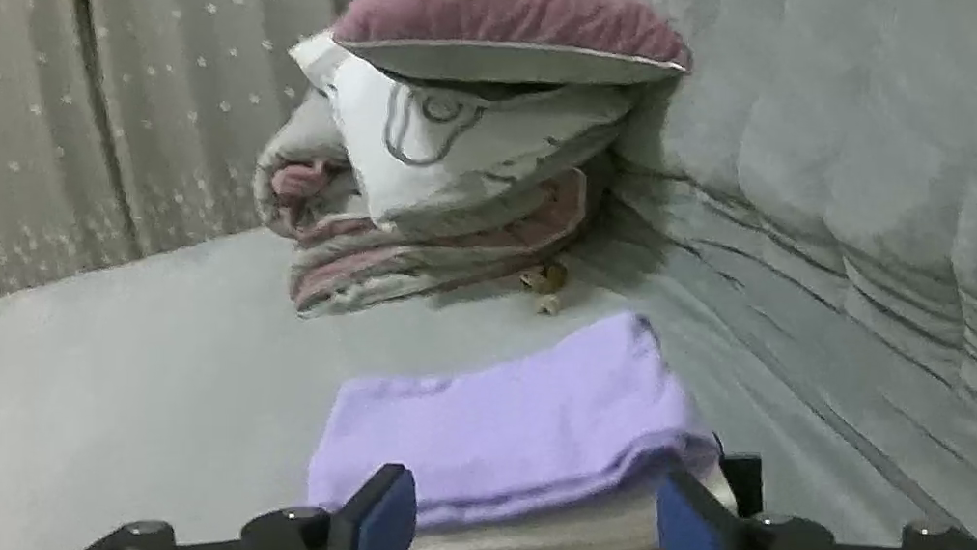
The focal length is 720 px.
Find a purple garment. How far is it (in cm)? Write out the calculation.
Location: (556, 427)
Opposite edges: (308, 480), (681, 387)
Span in pixels = √((681 − 308)² + (480 − 387)²) = 384 px
True span ≈ 19.4 cm
Depth = focal length × true span / span in pixels = 720 × 19.4 / 384 = 36.4 cm
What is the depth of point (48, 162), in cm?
209.9
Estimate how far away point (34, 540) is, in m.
0.546
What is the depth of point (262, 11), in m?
2.162
